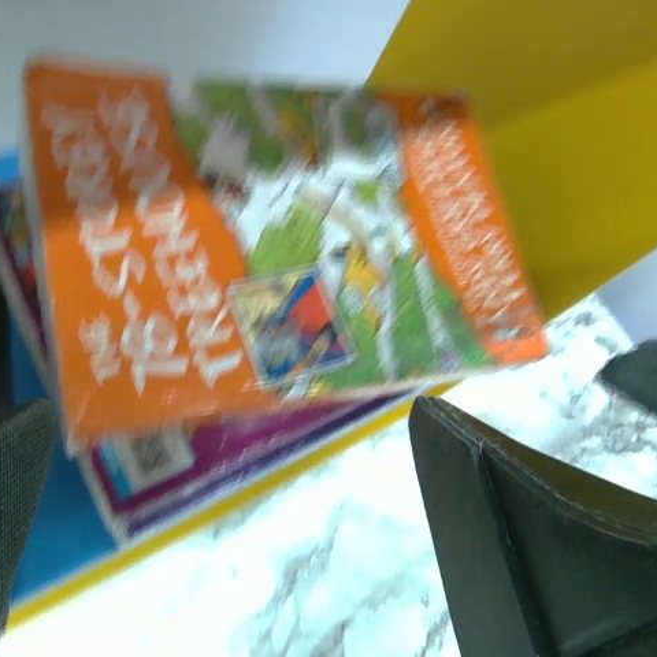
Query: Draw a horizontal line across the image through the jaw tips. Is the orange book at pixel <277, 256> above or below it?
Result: above
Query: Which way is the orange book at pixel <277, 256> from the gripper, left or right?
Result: right
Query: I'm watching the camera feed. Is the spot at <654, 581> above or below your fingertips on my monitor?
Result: below
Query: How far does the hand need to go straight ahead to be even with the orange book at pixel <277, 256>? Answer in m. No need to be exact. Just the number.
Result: 0.08
